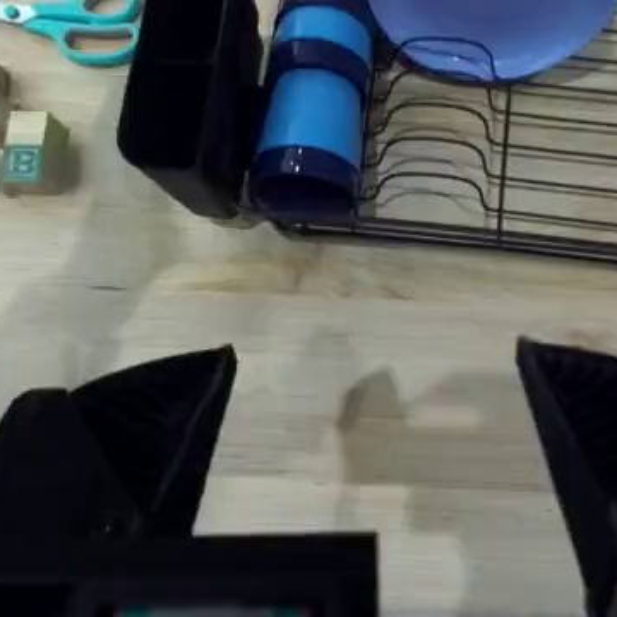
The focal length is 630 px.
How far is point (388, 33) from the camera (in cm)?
46.9
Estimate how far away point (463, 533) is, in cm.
44.4
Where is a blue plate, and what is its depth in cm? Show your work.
Location: (525, 33)
Edge pixels: (391, 40), (592, 40)
Size in pixels = 592 - 391 = 201 px
Actual size ≈ 14.5 cm
Distance = focal length · actual size / size in pixels = 630 · 14.5 / 201 = 45.4 cm
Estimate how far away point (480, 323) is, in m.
0.47
